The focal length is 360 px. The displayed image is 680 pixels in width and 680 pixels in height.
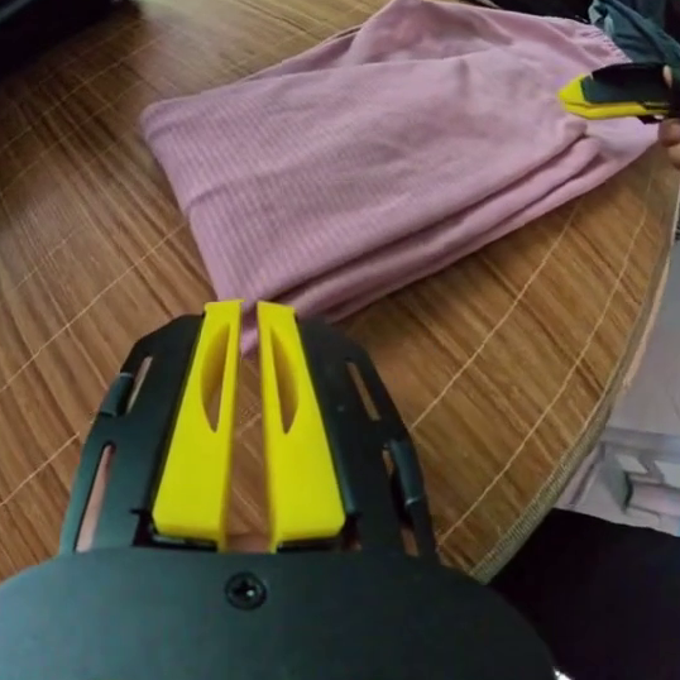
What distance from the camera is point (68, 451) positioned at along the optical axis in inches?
9.13

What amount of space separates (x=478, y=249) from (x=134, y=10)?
62.1 cm

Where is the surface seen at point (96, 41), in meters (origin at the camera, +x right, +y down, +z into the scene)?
(-0.336, -0.457, 0.328)

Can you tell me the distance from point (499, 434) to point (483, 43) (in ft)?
1.596

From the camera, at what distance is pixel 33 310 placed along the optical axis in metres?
0.248

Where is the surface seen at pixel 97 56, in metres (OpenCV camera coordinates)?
(-0.317, -0.408, 0.321)

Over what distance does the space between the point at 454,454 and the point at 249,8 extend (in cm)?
61.1

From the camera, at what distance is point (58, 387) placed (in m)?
0.240

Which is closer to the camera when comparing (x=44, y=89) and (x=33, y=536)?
(x=33, y=536)

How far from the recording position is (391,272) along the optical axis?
275 mm

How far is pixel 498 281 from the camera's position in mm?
313

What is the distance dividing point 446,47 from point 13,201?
0.565 m

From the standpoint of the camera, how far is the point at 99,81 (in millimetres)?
311

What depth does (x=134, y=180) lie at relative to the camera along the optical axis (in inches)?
11.34

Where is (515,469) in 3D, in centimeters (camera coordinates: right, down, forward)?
(15.1, 10.7, 27.9)

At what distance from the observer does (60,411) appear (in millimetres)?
237

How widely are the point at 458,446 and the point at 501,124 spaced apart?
0.330 metres

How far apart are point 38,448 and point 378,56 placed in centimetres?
53.9

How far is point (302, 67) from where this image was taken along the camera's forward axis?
1.052 ft
